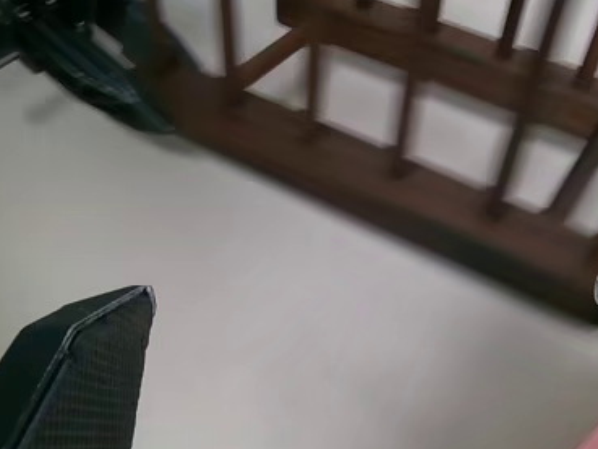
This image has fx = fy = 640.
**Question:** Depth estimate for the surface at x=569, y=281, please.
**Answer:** approximately 22.1 cm

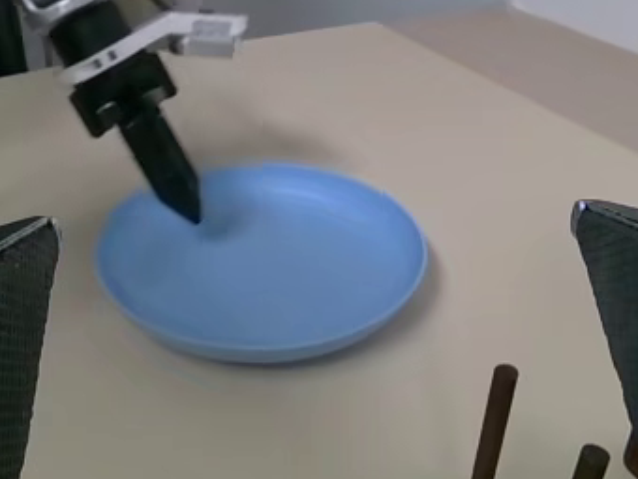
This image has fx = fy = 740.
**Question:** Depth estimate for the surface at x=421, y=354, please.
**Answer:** approximately 37.6 cm

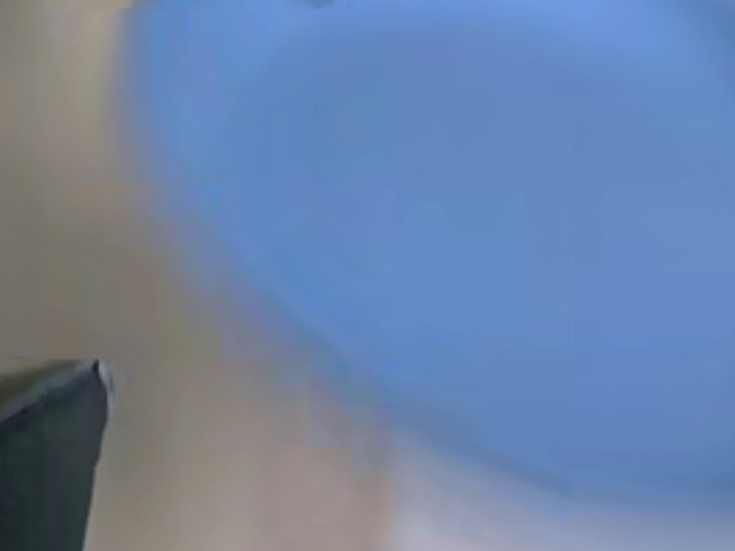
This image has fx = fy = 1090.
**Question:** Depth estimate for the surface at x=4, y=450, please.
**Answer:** approximately 7.5 cm

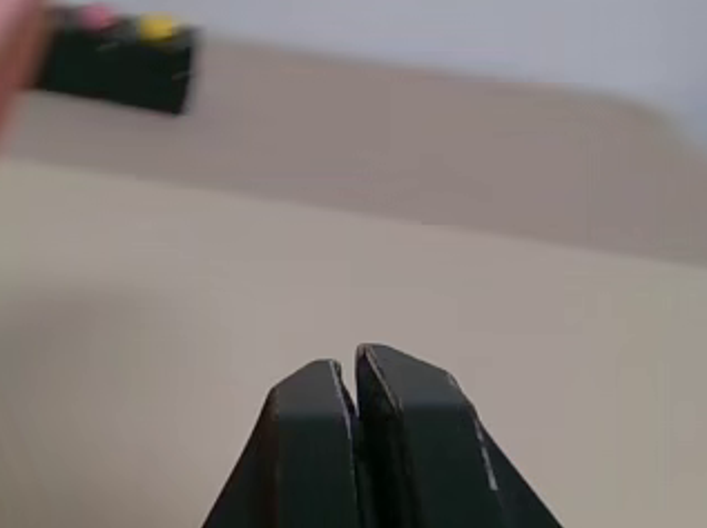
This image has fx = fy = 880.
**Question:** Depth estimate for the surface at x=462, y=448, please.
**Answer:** approximately 7.2 cm

